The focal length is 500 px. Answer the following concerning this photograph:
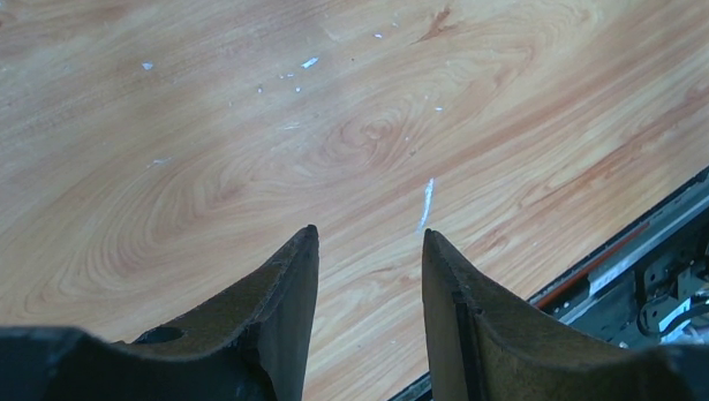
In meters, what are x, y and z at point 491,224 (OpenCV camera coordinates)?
(0.087, 0.015, 0.315)

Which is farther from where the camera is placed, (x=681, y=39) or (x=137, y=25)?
(x=681, y=39)

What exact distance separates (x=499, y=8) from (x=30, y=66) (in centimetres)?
22.5

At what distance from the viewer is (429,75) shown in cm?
26.3

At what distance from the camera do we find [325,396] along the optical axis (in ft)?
0.966

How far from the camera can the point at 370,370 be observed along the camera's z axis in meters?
0.304

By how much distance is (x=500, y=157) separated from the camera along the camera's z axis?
302mm

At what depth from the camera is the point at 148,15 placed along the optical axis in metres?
0.197

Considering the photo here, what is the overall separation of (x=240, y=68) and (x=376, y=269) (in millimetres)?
133

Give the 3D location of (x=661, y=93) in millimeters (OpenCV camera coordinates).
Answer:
(227, -79, 355)

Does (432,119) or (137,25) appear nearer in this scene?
(137,25)

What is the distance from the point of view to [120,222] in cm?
21.6

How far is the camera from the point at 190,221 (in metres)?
0.230

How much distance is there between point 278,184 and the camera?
0.798 ft

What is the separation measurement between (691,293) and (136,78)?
485 mm

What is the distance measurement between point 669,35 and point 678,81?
3.9 centimetres

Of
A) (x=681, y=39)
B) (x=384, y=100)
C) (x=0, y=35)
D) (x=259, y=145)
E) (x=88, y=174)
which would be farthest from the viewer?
(x=681, y=39)

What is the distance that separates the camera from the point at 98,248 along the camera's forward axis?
21.5 centimetres

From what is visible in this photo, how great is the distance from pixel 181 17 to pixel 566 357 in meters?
0.196

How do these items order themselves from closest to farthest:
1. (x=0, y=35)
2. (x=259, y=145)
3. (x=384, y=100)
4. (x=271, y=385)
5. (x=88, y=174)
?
(x=271, y=385), (x=0, y=35), (x=88, y=174), (x=259, y=145), (x=384, y=100)

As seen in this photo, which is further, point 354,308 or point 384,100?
point 354,308

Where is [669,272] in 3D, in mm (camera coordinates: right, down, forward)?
(271, 62, 419)

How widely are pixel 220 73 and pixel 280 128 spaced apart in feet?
0.121
